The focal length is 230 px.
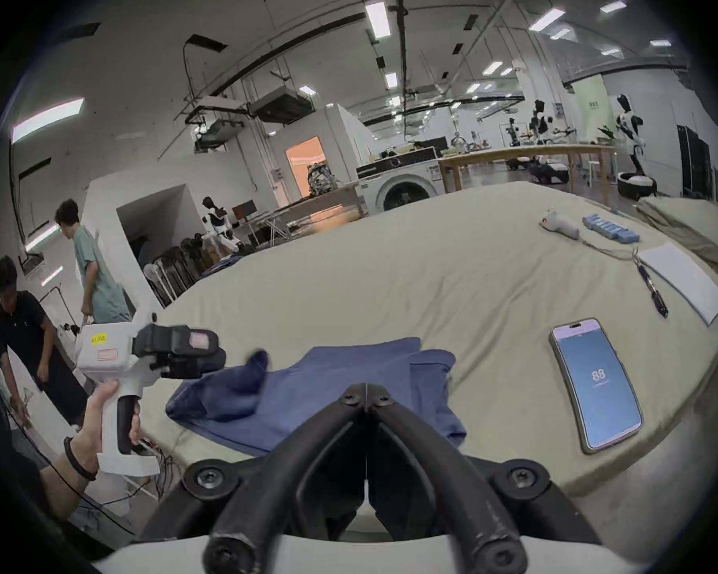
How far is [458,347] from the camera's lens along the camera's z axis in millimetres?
251

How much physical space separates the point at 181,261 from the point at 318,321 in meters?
5.42

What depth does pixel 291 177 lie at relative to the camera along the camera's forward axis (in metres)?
6.19

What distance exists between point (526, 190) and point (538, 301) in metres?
0.80

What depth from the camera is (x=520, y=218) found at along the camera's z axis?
1.643 ft

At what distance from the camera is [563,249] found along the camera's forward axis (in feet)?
1.03

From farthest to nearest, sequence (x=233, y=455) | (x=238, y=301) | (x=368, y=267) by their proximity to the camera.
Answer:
(x=238, y=301), (x=368, y=267), (x=233, y=455)

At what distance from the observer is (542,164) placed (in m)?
2.63

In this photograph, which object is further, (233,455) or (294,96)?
(294,96)

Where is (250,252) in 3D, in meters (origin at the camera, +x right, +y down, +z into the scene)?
(-2.039, -0.647, 3.911)

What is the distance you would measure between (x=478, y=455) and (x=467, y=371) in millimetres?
96

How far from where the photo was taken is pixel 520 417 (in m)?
0.15

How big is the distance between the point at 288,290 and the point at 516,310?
0.53m

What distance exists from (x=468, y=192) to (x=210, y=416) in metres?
1.21

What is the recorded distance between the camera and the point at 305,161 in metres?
6.05

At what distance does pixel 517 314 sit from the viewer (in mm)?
248

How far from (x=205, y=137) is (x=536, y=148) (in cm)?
671.8

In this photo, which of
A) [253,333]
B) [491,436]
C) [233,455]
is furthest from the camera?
[253,333]

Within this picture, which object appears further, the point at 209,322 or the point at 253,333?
the point at 209,322

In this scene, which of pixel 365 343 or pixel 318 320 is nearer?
pixel 365 343

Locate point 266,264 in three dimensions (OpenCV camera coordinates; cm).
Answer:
(-41.0, -9.9, 95.0)

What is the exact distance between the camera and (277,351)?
37.0cm

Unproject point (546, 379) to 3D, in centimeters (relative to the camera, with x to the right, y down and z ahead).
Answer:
(18.7, 9.3, 16.2)
